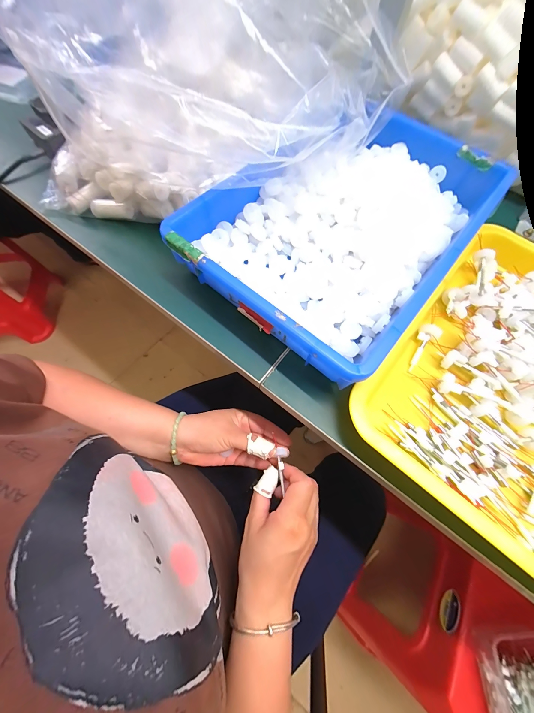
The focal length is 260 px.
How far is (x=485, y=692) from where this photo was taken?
0.360 meters

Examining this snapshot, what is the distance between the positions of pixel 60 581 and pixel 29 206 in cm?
43.5

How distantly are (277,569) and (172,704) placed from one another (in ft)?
0.362

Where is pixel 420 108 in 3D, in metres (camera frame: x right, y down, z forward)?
(0.230, -0.371, 0.384)

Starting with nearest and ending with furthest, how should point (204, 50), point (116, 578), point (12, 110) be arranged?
point (116, 578), point (204, 50), point (12, 110)

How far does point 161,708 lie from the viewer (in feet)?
0.476

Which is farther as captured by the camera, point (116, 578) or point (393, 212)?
point (393, 212)

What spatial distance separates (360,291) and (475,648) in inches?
21.95

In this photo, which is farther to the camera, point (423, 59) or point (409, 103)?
point (409, 103)

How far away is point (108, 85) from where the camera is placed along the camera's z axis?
0.212 metres

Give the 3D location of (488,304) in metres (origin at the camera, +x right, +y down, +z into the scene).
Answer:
(0.242, -0.056, 0.279)

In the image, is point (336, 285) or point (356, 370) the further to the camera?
point (336, 285)

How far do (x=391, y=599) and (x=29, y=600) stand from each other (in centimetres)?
92.1

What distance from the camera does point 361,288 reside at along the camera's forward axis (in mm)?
274

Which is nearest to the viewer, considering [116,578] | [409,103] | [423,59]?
[116,578]

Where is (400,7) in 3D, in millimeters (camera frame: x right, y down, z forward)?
(157, -411, 301)

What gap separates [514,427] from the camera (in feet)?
0.809

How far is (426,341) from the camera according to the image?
0.901ft

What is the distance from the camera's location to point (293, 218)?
30.5cm

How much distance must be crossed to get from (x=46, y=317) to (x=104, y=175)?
1073mm

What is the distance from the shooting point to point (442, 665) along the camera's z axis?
1.277 ft

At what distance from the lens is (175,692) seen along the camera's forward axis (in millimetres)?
153

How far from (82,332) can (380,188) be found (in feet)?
4.022
